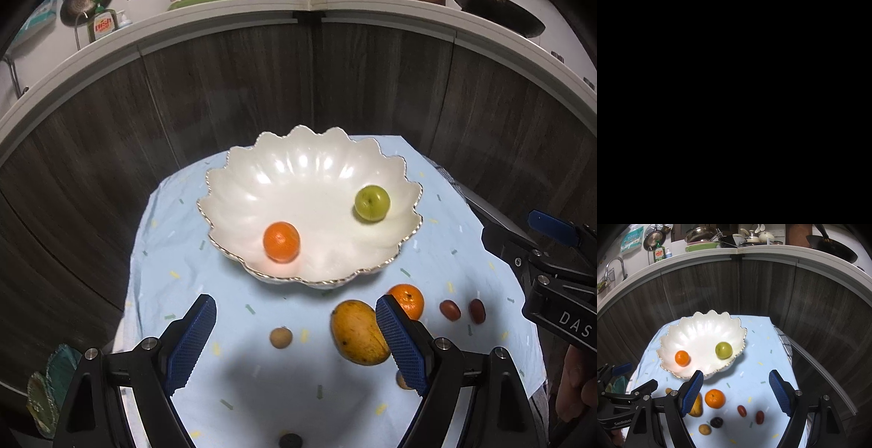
How far is the cloth-covered table near x=760, y=345 from where the picture was taken? In millimeters, please. 348 mm.
distance camera the dark fruit near x=716, y=422
In millimeters, please. 168 mm.
Would the yellow mango near x=697, y=408 be farther from the viewpoint than the green fruit near x=723, y=350? (Y/N) N.
For this image, determine the depth of the white scalloped bowl near x=693, y=331. In millimeters, please. 390 mm.
Of the surface at x=685, y=405 and the surface at x=754, y=338, which has the smaller depth? The surface at x=685, y=405.
what's the real distance the white scalloped bowl near x=693, y=331 to the surface at x=816, y=306
In millimeters, please. 461 mm.
Estimate the distance between the camera and the surface at x=802, y=318. In millimeters, please. 340 mm.
